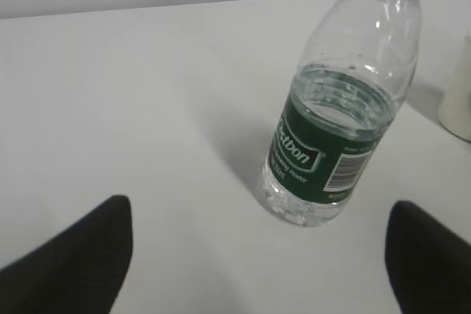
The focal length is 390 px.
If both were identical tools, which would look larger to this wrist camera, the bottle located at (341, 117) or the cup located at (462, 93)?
the bottle
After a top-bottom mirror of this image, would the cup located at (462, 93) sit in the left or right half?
right
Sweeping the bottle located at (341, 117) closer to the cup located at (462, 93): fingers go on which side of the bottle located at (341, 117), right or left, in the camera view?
left
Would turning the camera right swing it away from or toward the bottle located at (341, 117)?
toward
